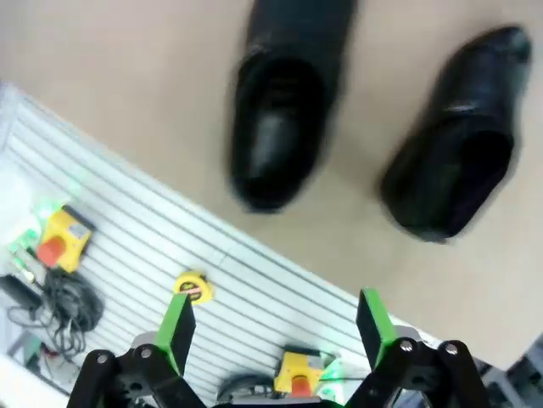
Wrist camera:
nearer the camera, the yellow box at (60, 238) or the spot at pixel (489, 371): The yellow box at (60, 238)
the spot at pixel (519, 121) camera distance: 278 mm
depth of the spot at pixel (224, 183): 309 mm
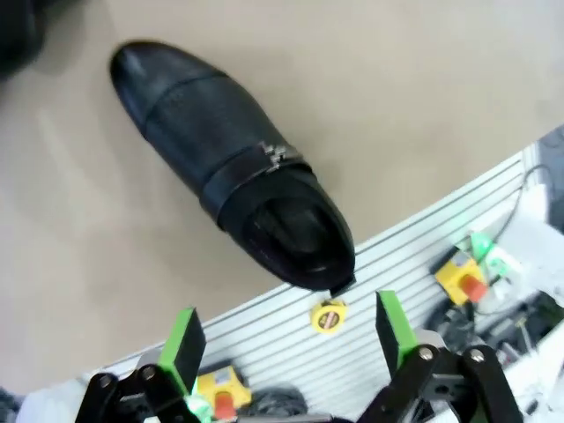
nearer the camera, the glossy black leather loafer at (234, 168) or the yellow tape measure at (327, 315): The glossy black leather loafer
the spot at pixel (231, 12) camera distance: 244 mm
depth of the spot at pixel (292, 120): 290 mm
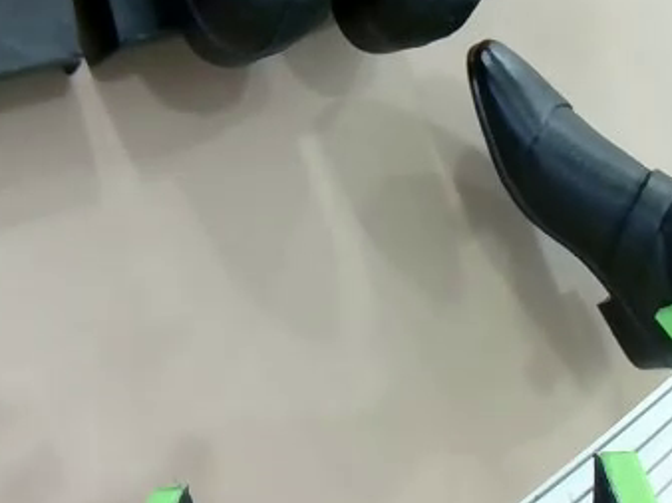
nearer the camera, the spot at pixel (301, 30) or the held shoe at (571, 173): The spot at pixel (301, 30)
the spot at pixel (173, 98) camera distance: 439 mm
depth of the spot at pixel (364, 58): 504 mm
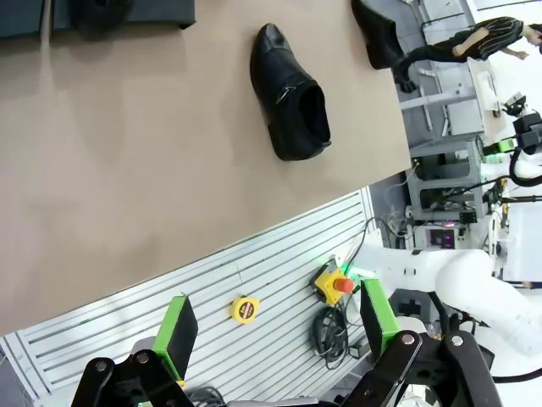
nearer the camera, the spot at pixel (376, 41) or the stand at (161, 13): The stand at (161, 13)
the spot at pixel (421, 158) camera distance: 2576 mm
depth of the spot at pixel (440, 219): 2508 mm
